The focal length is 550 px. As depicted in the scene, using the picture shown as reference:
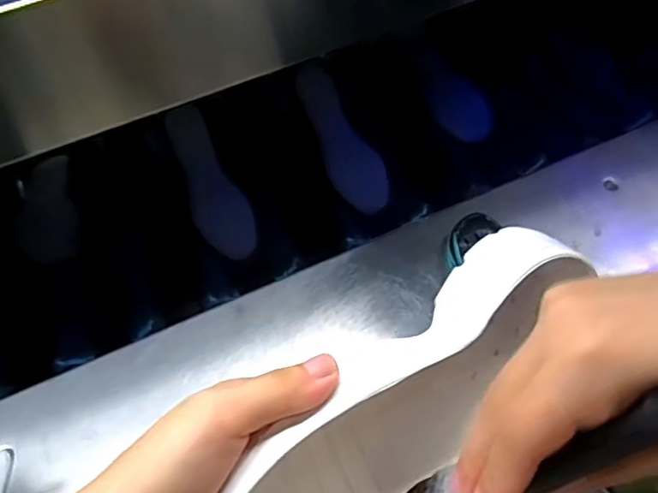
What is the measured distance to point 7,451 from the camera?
22.36 inches

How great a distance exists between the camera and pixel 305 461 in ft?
0.755

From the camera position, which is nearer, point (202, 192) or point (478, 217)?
point (478, 217)

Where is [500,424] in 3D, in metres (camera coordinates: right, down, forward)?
(0.058, 0.060, 0.185)

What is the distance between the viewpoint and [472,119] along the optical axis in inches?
31.66

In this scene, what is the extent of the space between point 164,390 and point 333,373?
1.400 feet

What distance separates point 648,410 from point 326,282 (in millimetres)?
490

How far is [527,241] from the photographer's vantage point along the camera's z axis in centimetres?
29.3

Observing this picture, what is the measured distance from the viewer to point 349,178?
0.756 metres

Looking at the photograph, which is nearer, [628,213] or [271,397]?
[271,397]

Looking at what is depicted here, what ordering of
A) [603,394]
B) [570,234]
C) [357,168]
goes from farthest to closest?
[357,168] > [570,234] > [603,394]

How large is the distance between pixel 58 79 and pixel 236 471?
655 mm

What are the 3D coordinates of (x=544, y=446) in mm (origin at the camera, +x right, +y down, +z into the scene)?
(68, 63, 173)

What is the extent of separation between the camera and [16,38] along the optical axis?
679 mm

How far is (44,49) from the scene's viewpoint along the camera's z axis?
67.5 cm

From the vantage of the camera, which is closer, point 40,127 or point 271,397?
point 271,397

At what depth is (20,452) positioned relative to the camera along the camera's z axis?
56.8 cm

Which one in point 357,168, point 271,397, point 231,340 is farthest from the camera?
point 357,168

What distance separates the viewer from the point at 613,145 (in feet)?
2.457

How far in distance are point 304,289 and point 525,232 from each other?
366mm

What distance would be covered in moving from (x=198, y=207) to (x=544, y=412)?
1.989 ft

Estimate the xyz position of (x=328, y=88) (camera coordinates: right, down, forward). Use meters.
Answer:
(-0.001, -0.226, 0.780)
